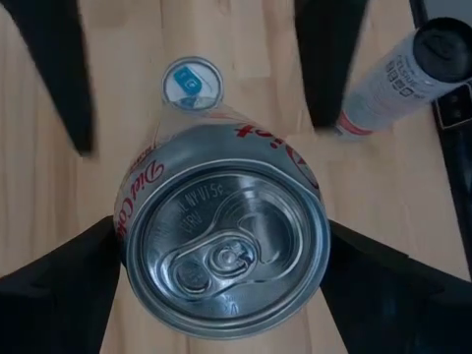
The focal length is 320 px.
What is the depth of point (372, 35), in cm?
42.0
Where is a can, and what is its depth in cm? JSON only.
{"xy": [434, 62], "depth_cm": 24.4}
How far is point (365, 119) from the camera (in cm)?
32.9
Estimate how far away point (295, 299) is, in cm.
8.7
